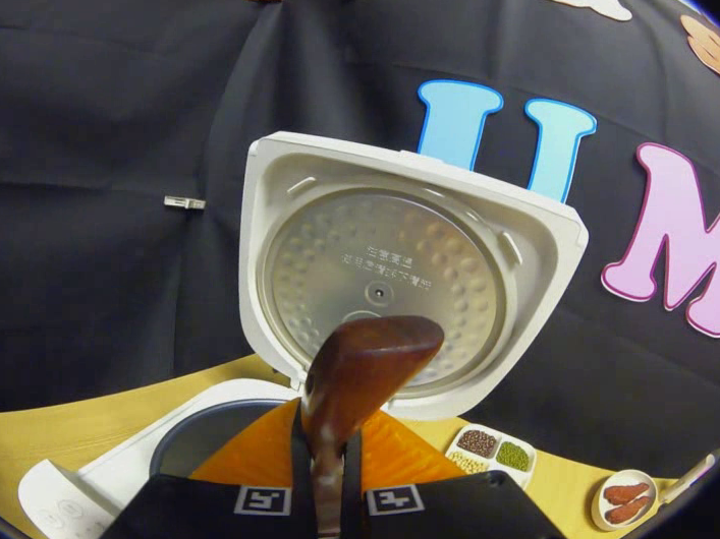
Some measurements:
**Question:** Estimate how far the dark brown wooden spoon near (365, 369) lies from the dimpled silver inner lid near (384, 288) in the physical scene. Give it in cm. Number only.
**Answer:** 14.5

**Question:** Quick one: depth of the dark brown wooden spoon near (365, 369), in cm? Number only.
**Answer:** 8.8

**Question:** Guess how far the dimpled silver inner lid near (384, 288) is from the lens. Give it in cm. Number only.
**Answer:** 23.2

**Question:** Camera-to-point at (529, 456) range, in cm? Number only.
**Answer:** 39.6

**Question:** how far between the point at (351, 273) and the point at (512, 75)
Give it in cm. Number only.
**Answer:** 51.8

